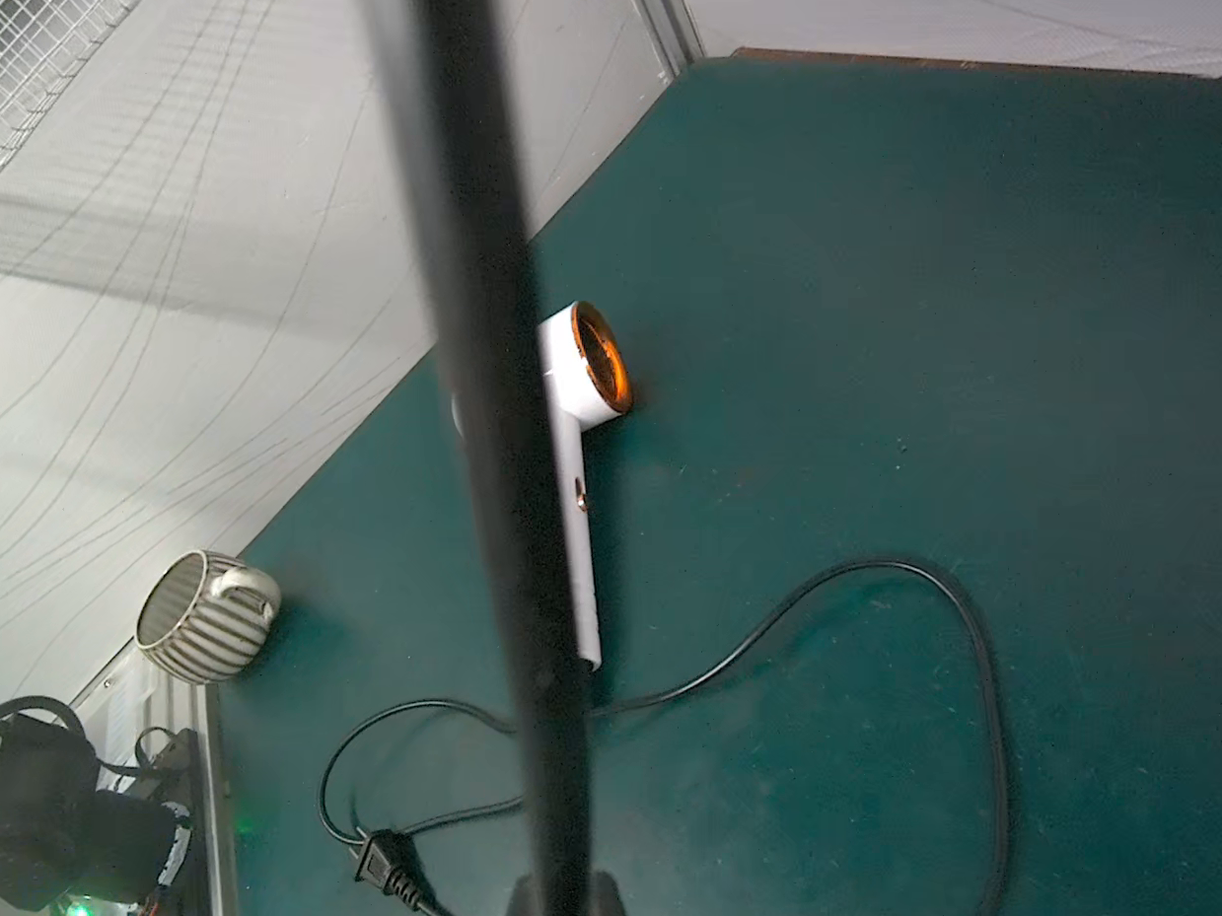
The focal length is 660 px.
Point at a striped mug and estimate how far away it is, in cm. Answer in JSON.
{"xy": [207, 616], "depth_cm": 54.3}
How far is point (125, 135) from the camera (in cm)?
53.5
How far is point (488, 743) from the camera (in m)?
0.40
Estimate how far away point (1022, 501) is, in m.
0.30
